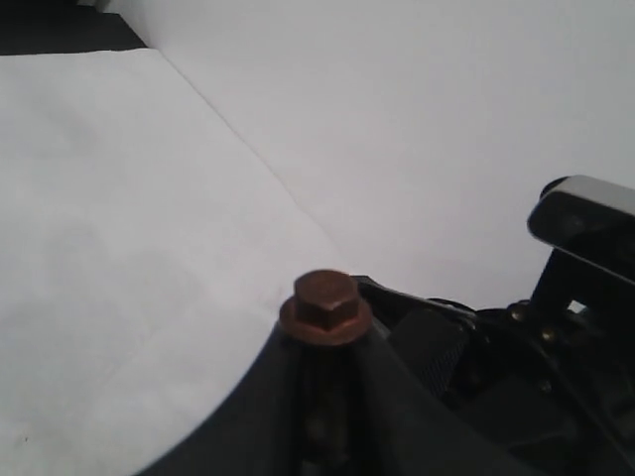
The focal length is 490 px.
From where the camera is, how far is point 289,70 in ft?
2.16

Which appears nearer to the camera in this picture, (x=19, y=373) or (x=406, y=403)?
(x=406, y=403)

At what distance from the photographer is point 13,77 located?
483 millimetres

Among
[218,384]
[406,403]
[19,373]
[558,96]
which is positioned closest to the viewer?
[406,403]

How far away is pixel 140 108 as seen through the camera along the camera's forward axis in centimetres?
60.3

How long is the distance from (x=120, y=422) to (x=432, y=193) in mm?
444

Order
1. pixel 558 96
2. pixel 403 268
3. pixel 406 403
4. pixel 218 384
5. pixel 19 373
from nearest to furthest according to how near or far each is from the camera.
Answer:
pixel 406 403, pixel 19 373, pixel 218 384, pixel 558 96, pixel 403 268

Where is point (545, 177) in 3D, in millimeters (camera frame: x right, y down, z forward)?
(266, -47, 579)

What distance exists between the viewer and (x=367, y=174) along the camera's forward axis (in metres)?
0.66

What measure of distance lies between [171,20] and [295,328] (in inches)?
27.53

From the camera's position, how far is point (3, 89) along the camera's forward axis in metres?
0.46

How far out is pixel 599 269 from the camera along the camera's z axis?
0.630 ft

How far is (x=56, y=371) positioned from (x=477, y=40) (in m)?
0.52

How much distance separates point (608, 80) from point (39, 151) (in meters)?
0.57

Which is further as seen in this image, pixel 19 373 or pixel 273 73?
pixel 273 73

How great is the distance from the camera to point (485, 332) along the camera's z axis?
196 millimetres

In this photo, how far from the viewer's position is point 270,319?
0.53 metres

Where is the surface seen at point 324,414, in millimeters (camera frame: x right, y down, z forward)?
(1, 41, 103)

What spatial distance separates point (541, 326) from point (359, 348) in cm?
12.2

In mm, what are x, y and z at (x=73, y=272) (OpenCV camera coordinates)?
(-197, 45, 399)

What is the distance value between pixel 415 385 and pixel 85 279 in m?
0.38

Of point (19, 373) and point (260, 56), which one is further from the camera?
point (260, 56)

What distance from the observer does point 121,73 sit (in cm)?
62.0
